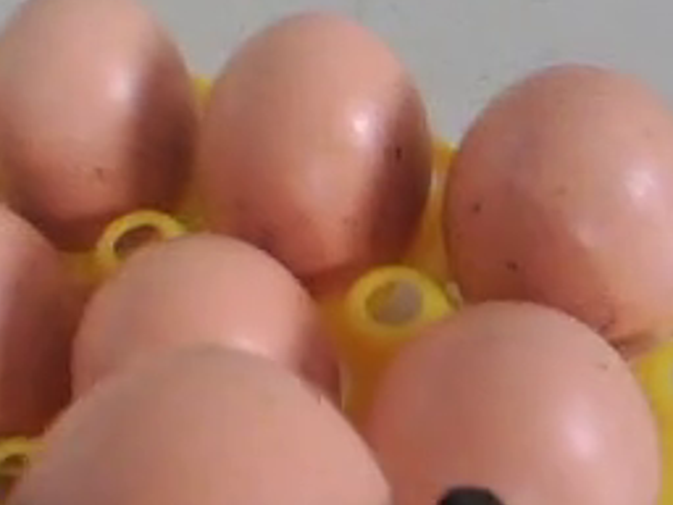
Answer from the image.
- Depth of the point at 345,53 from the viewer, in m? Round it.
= 0.21
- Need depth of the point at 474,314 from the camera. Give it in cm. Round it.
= 18
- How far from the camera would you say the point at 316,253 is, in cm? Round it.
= 21
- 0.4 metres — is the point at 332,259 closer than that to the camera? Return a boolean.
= true
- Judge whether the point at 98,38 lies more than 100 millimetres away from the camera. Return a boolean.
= true
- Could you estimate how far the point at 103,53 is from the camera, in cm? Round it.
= 22
